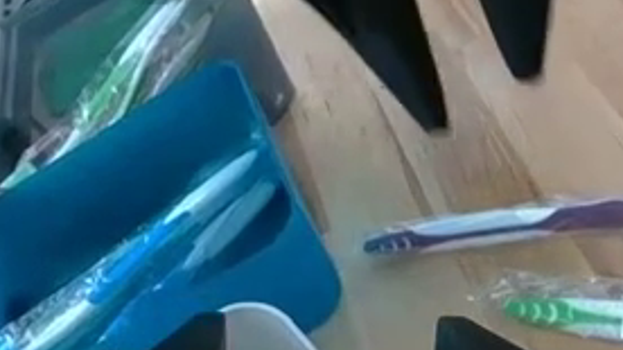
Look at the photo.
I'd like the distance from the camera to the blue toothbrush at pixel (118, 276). Approx. 32.7 cm.
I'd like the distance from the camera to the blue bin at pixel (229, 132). Approx. 37.6 cm.
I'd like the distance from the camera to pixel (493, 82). Approx. 36.7 cm.
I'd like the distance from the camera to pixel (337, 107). Approx. 40.6 cm.
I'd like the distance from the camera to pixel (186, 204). Approx. 35.0 cm.
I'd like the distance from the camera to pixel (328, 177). Approx. 37.7 cm.
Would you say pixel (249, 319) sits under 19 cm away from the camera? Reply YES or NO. NO.
